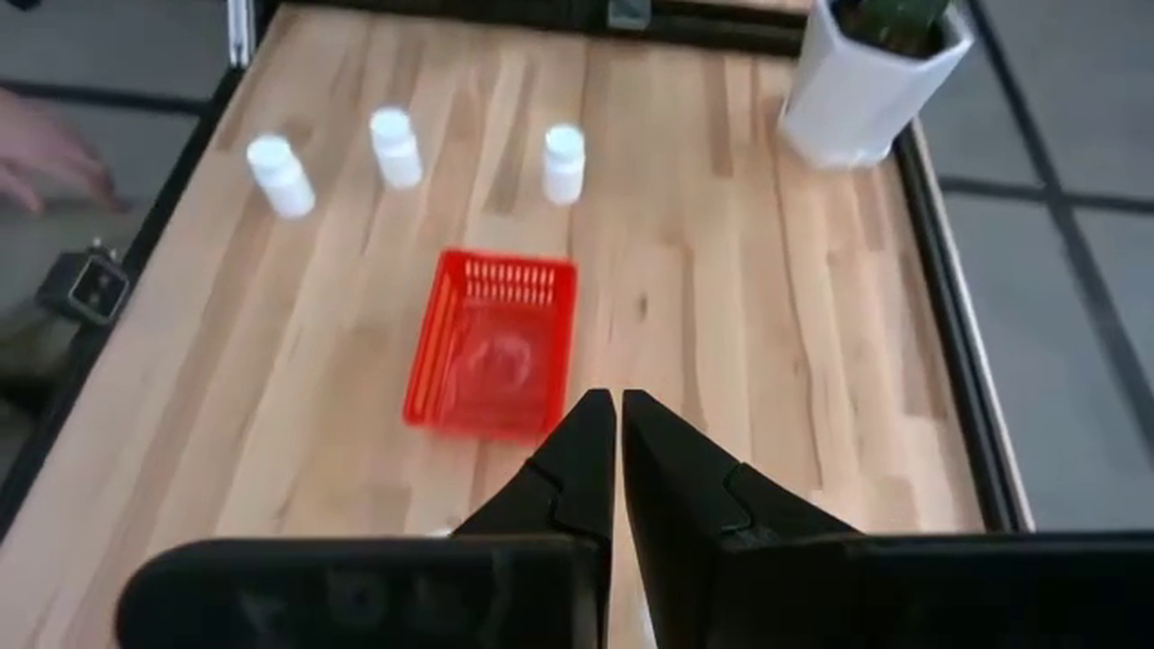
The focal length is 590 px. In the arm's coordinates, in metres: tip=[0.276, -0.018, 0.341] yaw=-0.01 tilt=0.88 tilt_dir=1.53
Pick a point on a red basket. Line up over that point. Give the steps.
Red basket: at (491, 366)
Spot straight below the gripper: (574, 596)
Gap right in the image: about -0.070 m
Gap up in the image: about 0.176 m
Image right, in the arm's axes = (cos(yaw), sin(yaw)) = (cos(-0.01), sin(-0.01)) = (1.000, -0.010)
Image up, in the arm's axes = (-sin(yaw), cos(yaw)) = (0.010, 1.000)
Move = gap right * image right + gap up * image up = -0.070 * (1.000, -0.010) + 0.176 * (0.010, 1.000) = (-0.068, 0.177) m
Goal = tip + move = (0.276, -0.018) + (-0.068, 0.177) = (0.208, 0.159) m
Length of the move = sqrt((-0.068)^2 + 0.177^2) = 0.190 m
Lined up already (within 0.02 m)? 0.190 >= 0.02, so no
